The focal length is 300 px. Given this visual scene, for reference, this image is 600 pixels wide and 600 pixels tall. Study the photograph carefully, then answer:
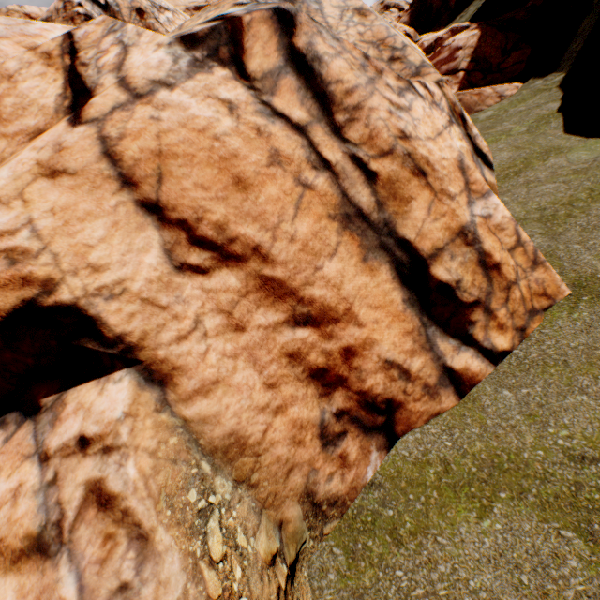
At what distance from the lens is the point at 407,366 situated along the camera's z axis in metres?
5.18

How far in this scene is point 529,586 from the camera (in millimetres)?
3641

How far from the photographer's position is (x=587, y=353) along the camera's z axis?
5246 millimetres

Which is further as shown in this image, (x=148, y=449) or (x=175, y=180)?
(x=175, y=180)

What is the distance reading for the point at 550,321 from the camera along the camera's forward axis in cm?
594

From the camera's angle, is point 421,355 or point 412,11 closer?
point 421,355

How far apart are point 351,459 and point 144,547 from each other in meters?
3.10

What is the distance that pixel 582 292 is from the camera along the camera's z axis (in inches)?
239

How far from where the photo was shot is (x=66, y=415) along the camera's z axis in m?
3.43

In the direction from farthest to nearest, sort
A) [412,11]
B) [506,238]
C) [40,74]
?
[412,11] → [506,238] → [40,74]

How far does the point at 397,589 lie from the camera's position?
3.95 metres

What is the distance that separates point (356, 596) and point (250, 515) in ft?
5.88

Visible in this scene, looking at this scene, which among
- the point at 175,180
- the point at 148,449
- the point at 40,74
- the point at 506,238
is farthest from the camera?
the point at 506,238

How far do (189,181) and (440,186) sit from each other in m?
4.41

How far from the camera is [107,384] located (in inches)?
143

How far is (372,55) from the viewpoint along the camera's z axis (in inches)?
283

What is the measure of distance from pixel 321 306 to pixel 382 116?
142 inches

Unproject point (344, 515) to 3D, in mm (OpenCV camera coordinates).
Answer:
(702, 3393, 4730)

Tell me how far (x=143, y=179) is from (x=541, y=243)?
28.7 feet

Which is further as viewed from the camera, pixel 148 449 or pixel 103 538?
pixel 148 449

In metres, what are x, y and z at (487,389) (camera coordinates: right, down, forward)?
(3.39, 1.62, 5.44)

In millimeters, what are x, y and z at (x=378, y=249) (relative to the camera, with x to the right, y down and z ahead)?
(1332, -854, 5105)

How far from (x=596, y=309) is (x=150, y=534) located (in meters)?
7.90
